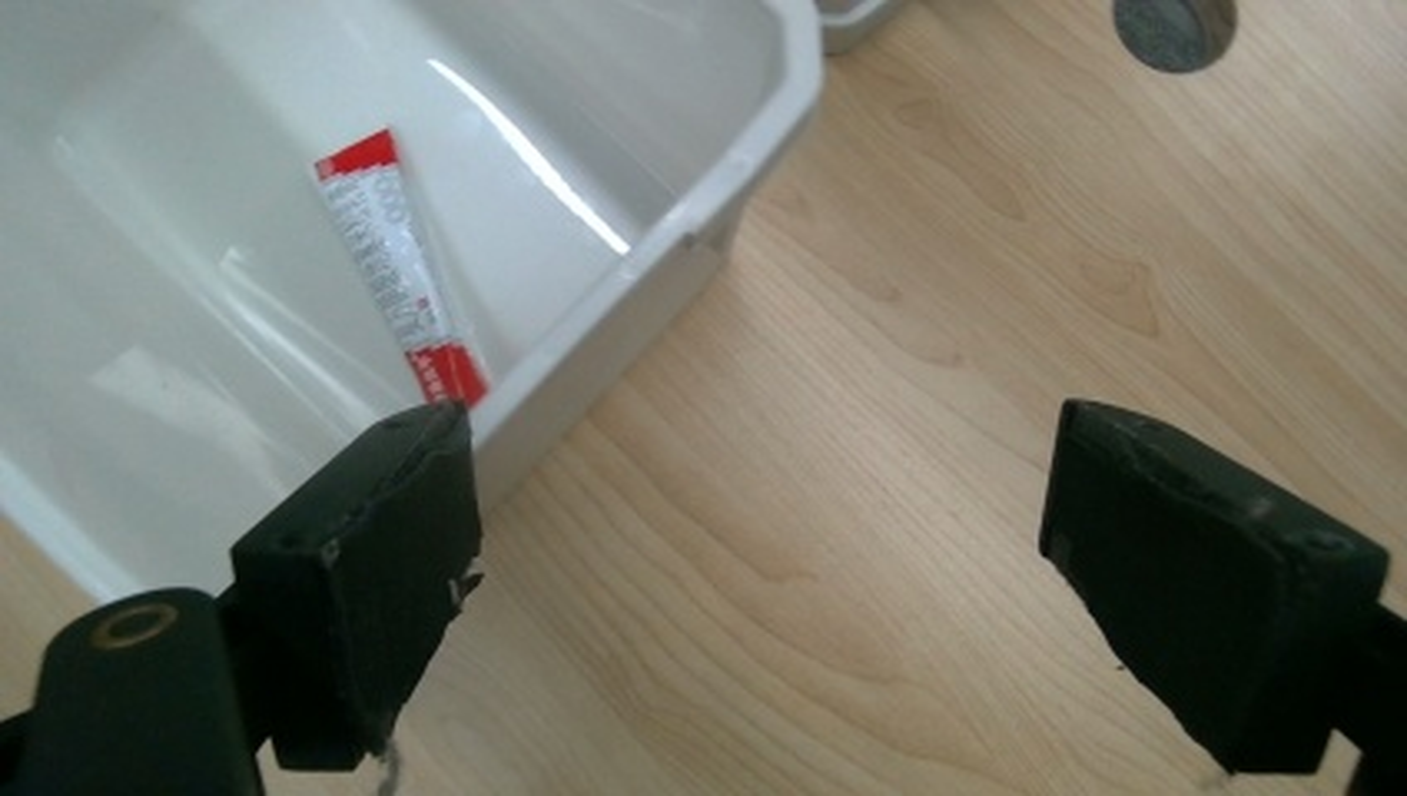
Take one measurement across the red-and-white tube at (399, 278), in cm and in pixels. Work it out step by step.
True size ≈ 2.4 cm
Endpoints: (371, 289), (433, 265)
Apparent size = √((433 − 371)² + (289 − 265)²) = 66 px
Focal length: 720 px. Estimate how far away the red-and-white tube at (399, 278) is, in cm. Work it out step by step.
Distance from the camera = focal length × true size ÷ apparent size = 720 × 2.4 ÷ 66 = 26.2 cm
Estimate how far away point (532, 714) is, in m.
0.253
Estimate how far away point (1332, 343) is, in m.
0.271
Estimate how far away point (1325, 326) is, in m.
0.271
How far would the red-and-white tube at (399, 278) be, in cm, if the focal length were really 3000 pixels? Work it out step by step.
Distance from the camera = focal length × true size ÷ apparent size = 3000 × 2.4 ÷ 66 = 109.1 cm
